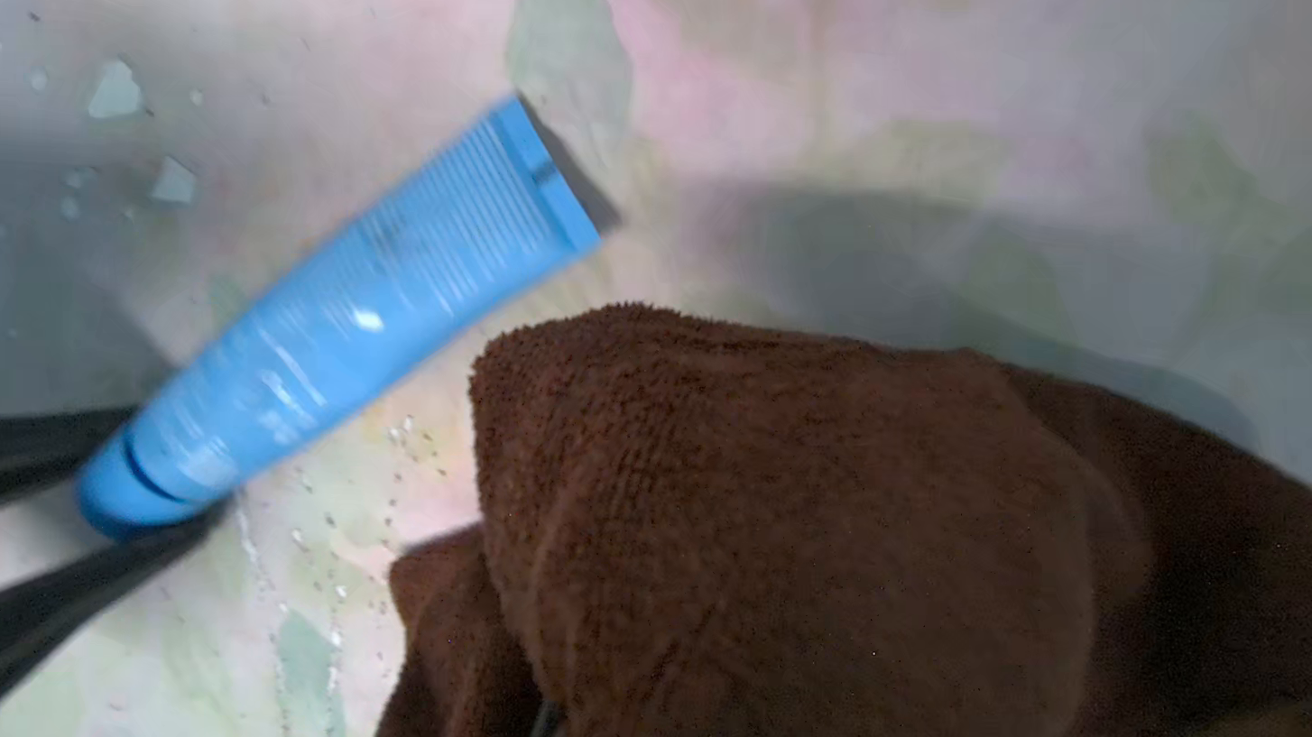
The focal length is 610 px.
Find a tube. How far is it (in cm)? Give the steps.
Position in the image: (482, 223)
Edges: (281, 280), (375, 398)
Span in the image = √((375 − 281)² + (398 − 280)²) = 151 px
Real span ≈ 3.7 cm
Depth = focal length × real span / span in the image = 610 × 3.7 / 151 = 14.9 cm
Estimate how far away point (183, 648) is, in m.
0.193
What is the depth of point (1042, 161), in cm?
13.6
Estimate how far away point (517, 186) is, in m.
0.147
